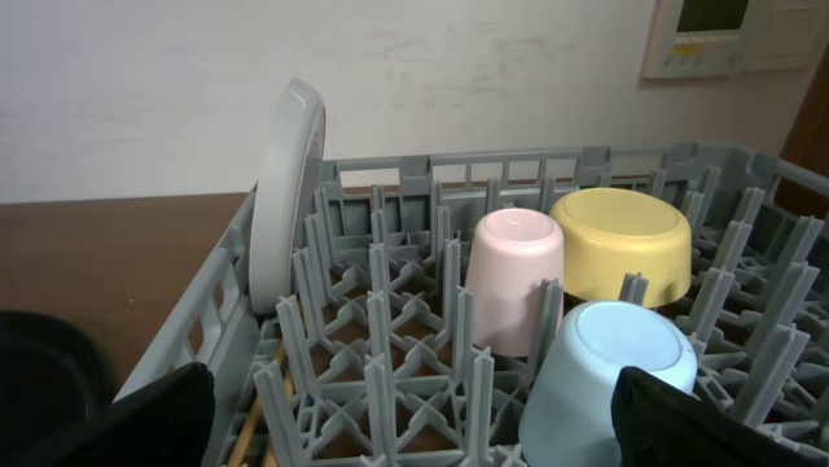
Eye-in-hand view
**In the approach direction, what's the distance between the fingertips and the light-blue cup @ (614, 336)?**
Along the gripper's pointing direction, the light-blue cup @ (614, 336) lies ahead of the fingertips by 0.082 m.

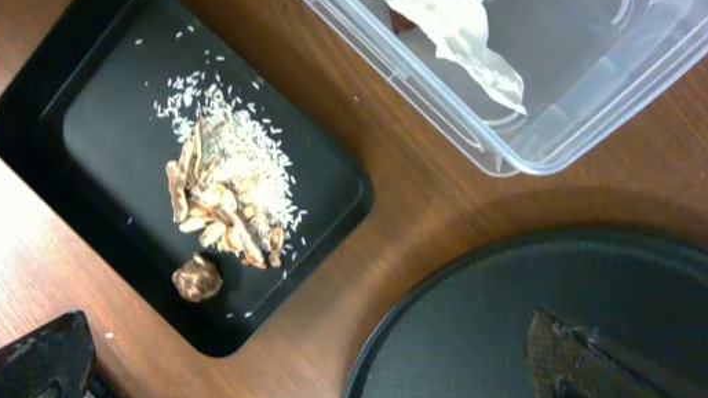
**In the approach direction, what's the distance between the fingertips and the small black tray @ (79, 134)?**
Along the gripper's pointing direction, the small black tray @ (79, 134) lies ahead of the fingertips by 0.287 m.

